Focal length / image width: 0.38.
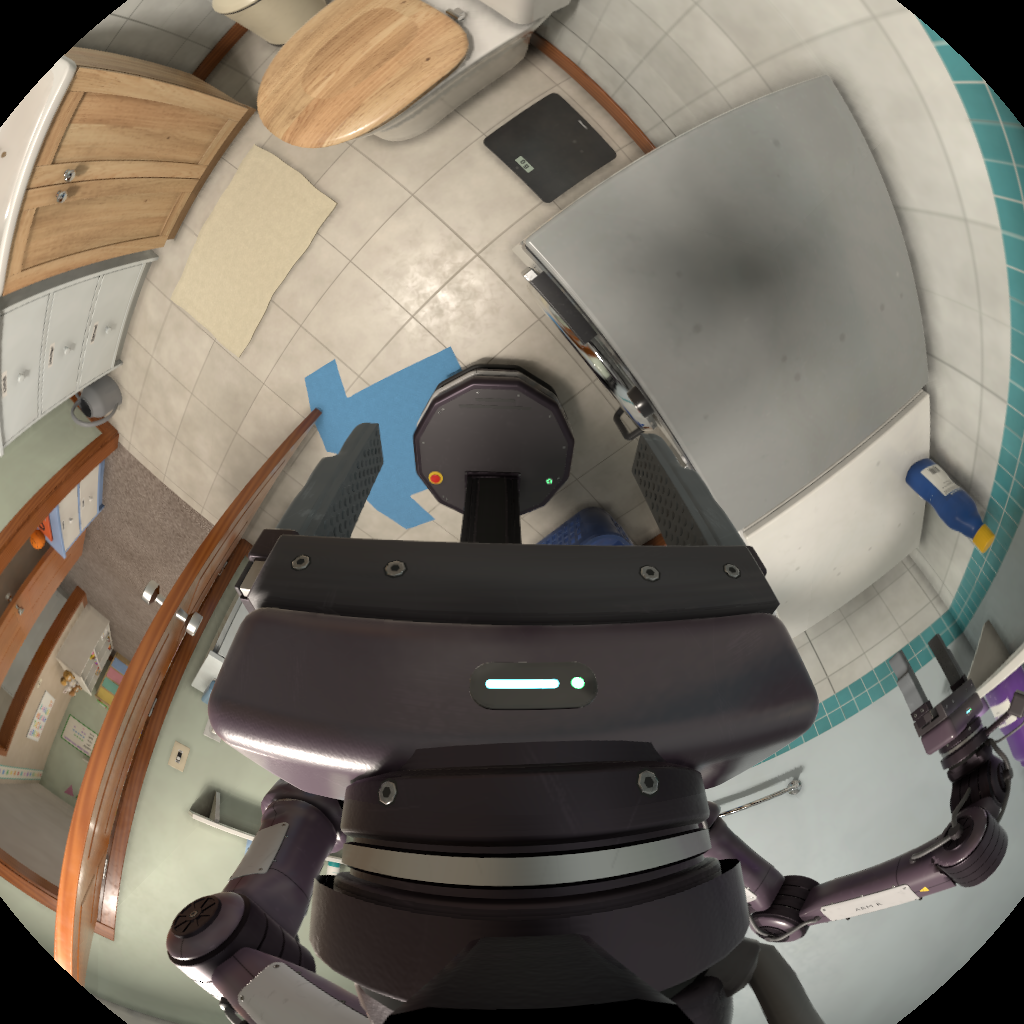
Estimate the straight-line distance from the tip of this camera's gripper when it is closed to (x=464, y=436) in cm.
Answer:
102.5

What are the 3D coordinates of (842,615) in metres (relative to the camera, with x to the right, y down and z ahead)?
(1.112, 0.348, 0.930)

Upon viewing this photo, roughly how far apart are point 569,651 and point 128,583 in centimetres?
383.1

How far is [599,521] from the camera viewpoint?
5.028ft

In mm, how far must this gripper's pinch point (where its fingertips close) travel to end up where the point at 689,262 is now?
400

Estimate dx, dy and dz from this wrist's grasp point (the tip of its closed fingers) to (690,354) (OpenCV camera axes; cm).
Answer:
(23.3, -17.7, 27.6)

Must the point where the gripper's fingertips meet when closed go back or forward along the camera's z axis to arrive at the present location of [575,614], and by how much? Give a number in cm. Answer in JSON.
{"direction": "back", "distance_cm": 9.6}

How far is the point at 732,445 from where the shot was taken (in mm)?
521

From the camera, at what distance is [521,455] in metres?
1.202

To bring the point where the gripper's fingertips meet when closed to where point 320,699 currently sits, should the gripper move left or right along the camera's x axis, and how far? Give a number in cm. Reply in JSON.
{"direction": "left", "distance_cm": 2.8}

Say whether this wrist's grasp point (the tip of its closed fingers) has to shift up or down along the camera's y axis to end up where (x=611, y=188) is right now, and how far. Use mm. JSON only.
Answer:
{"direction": "up", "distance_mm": 331}

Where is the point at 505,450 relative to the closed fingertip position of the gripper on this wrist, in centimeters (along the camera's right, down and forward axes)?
(-1.9, -16.3, 102.8)

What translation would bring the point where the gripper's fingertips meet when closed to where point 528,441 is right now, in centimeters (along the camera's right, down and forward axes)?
(5.1, -18.8, 101.1)

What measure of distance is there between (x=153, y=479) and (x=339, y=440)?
1294mm

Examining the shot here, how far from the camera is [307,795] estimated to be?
1.017 feet

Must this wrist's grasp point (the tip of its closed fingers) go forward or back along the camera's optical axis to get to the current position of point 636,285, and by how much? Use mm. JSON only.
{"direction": "forward", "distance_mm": 224}

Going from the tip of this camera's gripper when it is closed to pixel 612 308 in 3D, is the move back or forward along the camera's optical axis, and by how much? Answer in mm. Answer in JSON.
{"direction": "forward", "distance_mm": 243}

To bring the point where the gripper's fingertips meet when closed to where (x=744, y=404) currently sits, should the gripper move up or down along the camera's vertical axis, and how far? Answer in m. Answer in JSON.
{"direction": "up", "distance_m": 0.129}

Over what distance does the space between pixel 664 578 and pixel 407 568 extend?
51 millimetres

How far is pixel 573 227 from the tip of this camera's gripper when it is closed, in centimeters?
34.9
